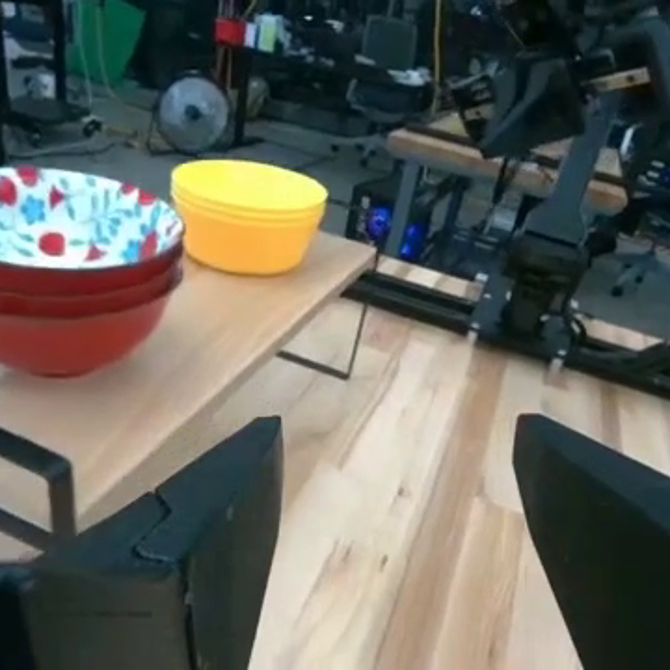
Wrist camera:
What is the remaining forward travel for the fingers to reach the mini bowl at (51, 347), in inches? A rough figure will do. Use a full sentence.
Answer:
The forward offset of the mini bowl at (51, 347) from the gripper's fingertips along the approach axis is 6 in.
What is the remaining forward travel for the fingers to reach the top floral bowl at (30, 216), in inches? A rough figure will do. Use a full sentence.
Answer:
The forward offset of the top floral bowl at (30, 216) from the gripper's fingertips along the approach axis is 9 in.
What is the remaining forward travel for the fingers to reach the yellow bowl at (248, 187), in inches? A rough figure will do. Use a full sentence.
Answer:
The forward offset of the yellow bowl at (248, 187) from the gripper's fingertips along the approach axis is 16 in.
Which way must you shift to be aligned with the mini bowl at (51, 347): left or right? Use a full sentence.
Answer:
To line up with the mini bowl at (51, 347), the gripper must shift left.
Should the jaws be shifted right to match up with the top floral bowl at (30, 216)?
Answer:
nope
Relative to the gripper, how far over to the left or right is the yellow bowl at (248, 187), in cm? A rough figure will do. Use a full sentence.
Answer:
The left-right offset of the yellow bowl at (248, 187) with respect to the end effector is 9 cm left.
